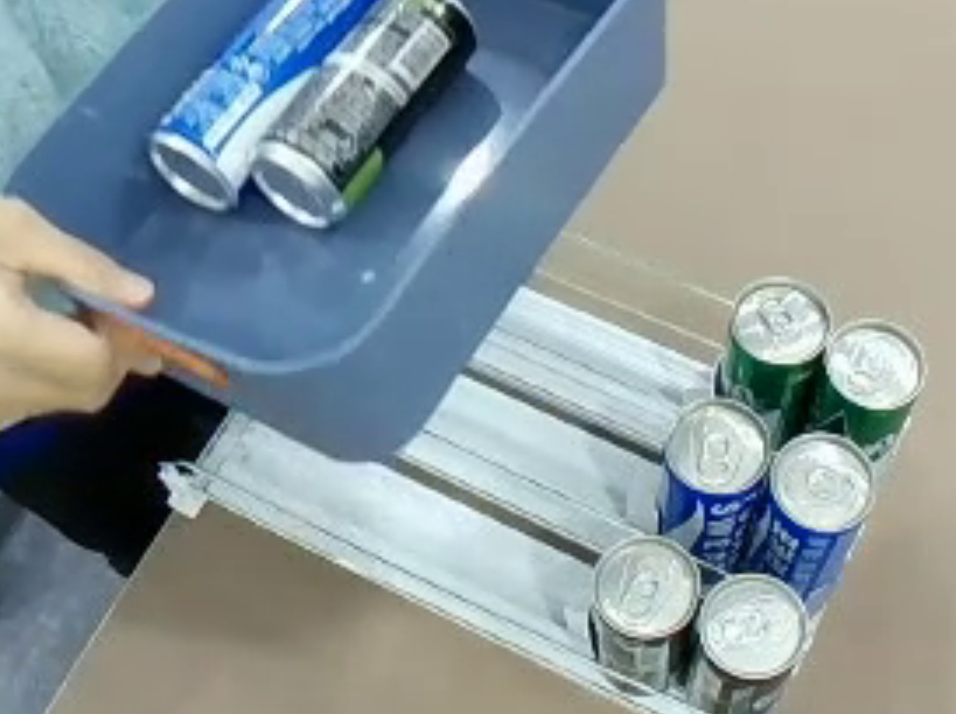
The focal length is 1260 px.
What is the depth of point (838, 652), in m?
0.697
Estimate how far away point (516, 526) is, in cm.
73.7
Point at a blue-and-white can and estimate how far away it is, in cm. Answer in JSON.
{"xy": [824, 477], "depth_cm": 58.6}
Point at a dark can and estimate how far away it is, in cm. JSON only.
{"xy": [316, 166], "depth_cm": 52.0}
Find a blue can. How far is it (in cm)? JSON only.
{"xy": [222, 113], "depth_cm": 53.0}
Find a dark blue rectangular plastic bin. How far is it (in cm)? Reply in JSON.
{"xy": [372, 348], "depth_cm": 45.8}
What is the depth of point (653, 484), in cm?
73.9
